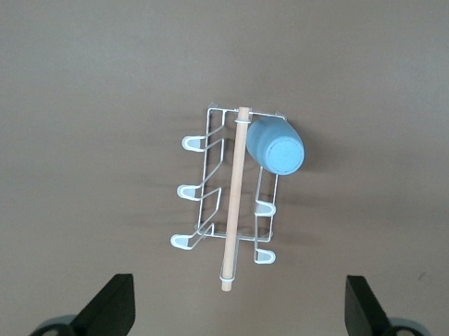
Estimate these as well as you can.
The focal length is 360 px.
Based on this wrist cam shot, is the holder at [232, 213] left of where the TCP is now?
a) Yes
b) No
a) Yes
How far forward, along the gripper's axis, is the cup at [276, 147] from the tips of the jaws?
a) 15.9 centimetres
b) 112.3 centimetres
c) 58.6 centimetres
d) 30.6 centimetres
d) 30.6 centimetres
In the wrist view, how should the gripper be shifted to sit in line with the cup at [276, 147]?
a) 2.8 centimetres left / 5.3 centimetres up
b) 2.8 centimetres right / 5.3 centimetres up
c) 2.8 centimetres right / 5.3 centimetres down
d) 2.8 centimetres left / 5.3 centimetres down
b) 2.8 centimetres right / 5.3 centimetres up
20 centimetres forward along the gripper axis — would that still leave it short of the holder at [232, 213]?
a) Yes
b) No
a) Yes
